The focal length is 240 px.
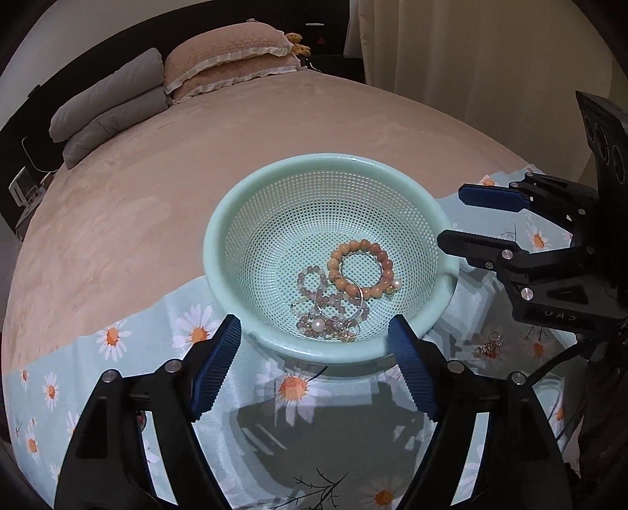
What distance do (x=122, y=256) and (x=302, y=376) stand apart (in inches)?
11.50

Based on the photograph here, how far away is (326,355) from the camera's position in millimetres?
129

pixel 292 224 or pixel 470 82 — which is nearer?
pixel 292 224

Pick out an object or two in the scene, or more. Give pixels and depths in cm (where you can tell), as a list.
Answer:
- curtain (471, 59)
- tan bed (196, 137): 48.9 cm
- mint green mesh basket (236, 220)
- pale bead bracelet (314, 290)
- gold trinket (489, 347): 18.6 cm
- daisy cloth (118, 353): 18.5 cm

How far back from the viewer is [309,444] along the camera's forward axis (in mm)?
148

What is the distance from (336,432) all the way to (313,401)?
1.33 inches

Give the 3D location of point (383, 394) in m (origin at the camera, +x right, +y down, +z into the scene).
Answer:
(0.060, 0.117, 0.173)

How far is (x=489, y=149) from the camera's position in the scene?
45.0 cm

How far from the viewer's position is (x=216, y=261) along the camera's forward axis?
168mm

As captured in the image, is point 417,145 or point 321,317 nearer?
point 321,317

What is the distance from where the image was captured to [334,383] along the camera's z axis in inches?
7.10

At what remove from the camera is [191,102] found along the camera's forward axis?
78.7 cm

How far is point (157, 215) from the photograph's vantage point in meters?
0.311

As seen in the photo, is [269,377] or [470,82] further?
[470,82]

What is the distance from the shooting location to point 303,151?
397mm

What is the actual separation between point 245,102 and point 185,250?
0.619 metres

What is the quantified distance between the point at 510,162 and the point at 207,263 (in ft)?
2.208

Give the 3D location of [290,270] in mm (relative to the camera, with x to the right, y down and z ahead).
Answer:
(-23, 15, 248)
